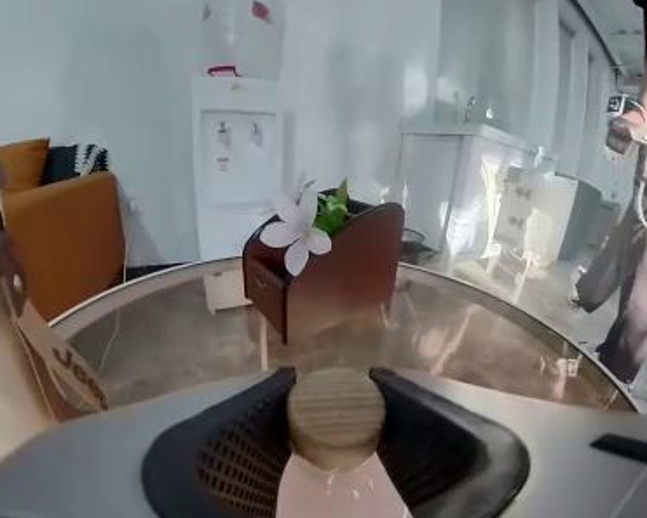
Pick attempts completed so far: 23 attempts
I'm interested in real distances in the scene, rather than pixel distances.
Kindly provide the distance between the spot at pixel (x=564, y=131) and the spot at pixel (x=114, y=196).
4258 mm
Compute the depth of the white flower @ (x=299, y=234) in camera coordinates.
230 mm
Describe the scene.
A gripper is holding something with a round wooden top over a round glass table. A dark reddish-brown wooden box with a flower and green leaves stands on the table. Behind it are a water dispenser, an orange-brown sofa and pale cabinets, with part of a person at the right edge.
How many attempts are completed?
23 attempts.
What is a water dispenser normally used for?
Serving drinking water.
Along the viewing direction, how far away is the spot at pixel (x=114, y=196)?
922 mm
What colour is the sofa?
The sofa is orange-brown.
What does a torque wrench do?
It tightens a bolt or nut to a set torque.
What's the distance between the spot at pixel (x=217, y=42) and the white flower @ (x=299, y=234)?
918 mm
